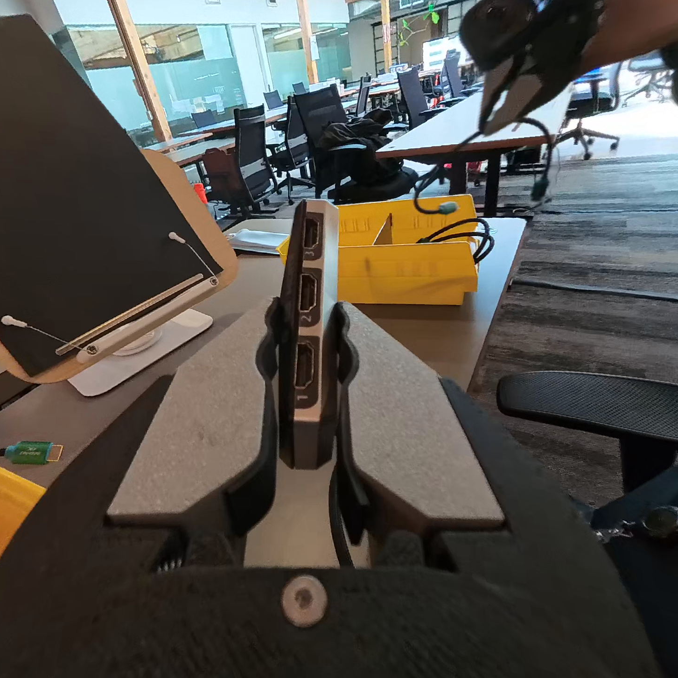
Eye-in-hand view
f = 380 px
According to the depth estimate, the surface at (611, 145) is 3.901 m from the camera.
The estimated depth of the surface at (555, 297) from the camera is 1.920 m.
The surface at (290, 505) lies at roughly 0.334 m from the camera.
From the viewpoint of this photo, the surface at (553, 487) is 0.072 m away.
